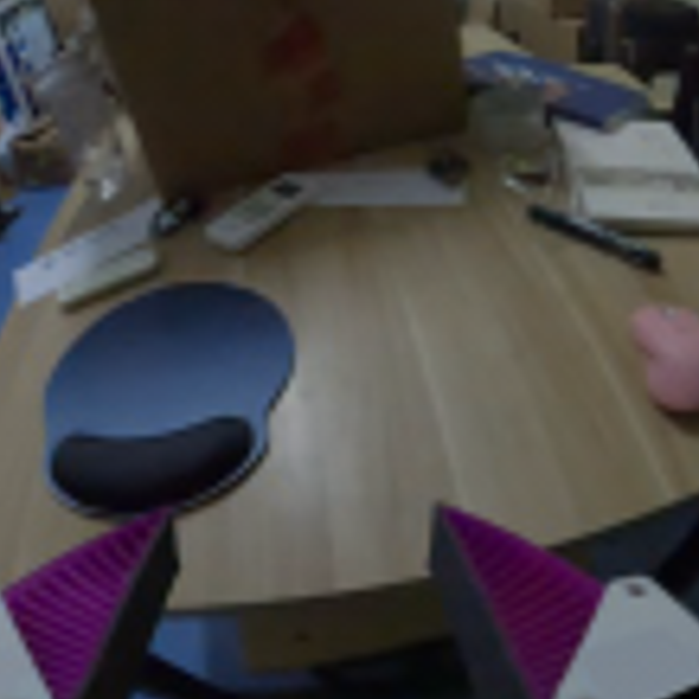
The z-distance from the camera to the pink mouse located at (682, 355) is 34.8cm.
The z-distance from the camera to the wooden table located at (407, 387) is 41.6cm.
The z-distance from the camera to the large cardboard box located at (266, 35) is 54.5cm.
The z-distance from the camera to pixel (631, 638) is 8.3cm.
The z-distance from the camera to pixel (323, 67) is 59.0cm.
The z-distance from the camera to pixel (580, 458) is 35.0cm.
